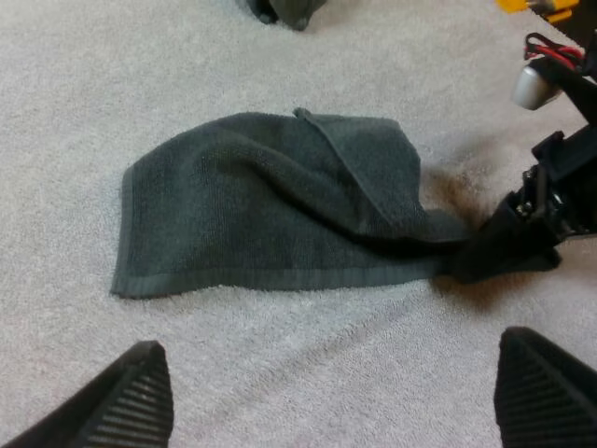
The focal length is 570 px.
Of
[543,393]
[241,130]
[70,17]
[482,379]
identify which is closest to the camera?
[543,393]

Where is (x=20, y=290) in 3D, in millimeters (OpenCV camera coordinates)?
(-195, 38, 386)

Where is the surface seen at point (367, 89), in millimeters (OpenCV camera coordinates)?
(56, -143, 562)

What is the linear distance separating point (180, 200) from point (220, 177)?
0.115 feet

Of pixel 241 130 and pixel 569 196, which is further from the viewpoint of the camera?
pixel 241 130

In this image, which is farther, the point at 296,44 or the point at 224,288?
the point at 296,44

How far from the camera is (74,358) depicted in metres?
0.365

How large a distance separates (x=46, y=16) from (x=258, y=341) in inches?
15.24

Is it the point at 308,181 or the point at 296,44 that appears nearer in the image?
the point at 308,181

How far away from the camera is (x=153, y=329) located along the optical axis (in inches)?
15.17

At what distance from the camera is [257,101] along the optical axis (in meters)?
0.527

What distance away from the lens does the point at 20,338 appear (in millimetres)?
367

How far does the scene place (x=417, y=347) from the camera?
16.13 inches

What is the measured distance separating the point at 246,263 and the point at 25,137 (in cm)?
21.0

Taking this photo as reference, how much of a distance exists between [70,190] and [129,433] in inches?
15.43

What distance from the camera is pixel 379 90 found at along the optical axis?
564mm

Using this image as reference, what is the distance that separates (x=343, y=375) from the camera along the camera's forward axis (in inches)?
15.29

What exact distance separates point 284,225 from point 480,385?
18.4 cm

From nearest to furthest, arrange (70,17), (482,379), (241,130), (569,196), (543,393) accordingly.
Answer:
(543,393)
(569,196)
(482,379)
(241,130)
(70,17)

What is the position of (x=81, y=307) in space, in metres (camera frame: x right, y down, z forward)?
(-0.154, 0.049, 0.386)

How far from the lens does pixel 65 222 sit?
421 millimetres

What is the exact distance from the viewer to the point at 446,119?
554mm

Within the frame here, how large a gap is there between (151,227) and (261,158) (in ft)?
0.325
